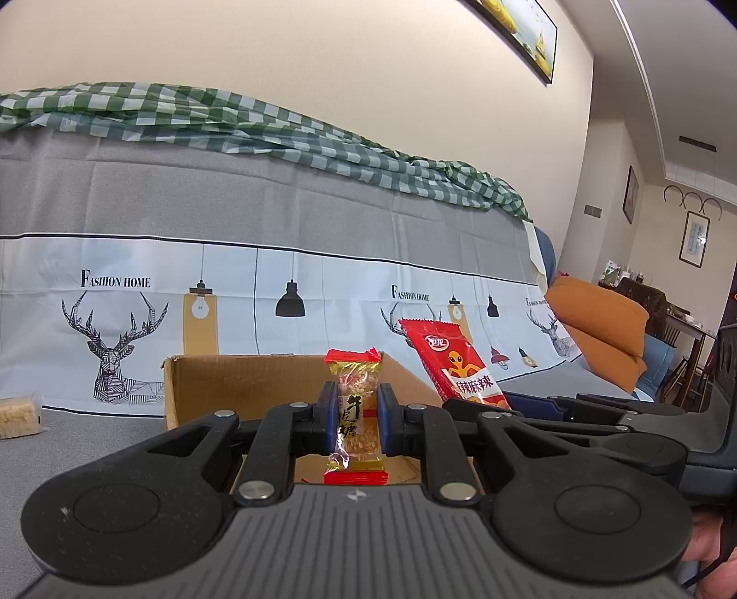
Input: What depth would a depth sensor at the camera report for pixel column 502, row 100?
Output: ~44.0 in
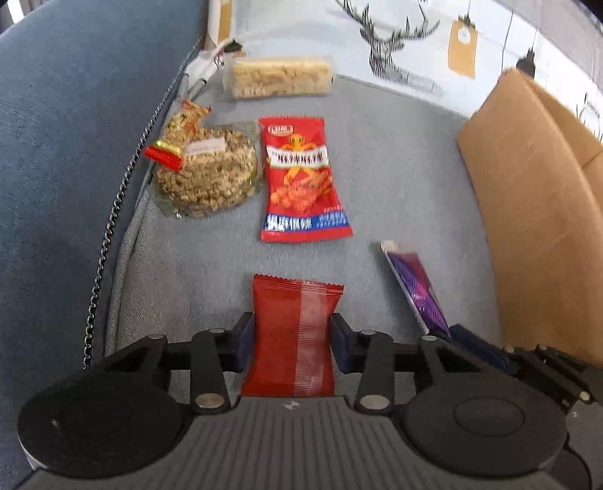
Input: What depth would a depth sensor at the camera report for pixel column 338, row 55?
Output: ~13.4 in
